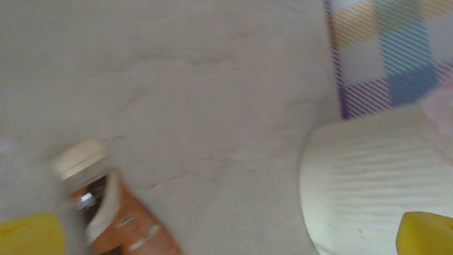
Operator: How far should you strafe to line up with the bin located at (385, 188)?
Robot: right by 188 mm
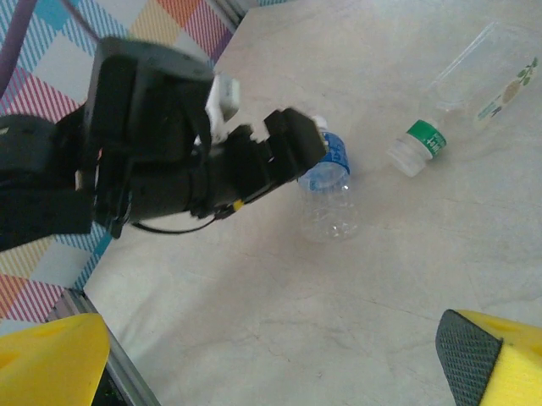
Operator: How far should you strafe to line up with the green-banded bottle located at (461, 96)?
Robot: right by 185 mm
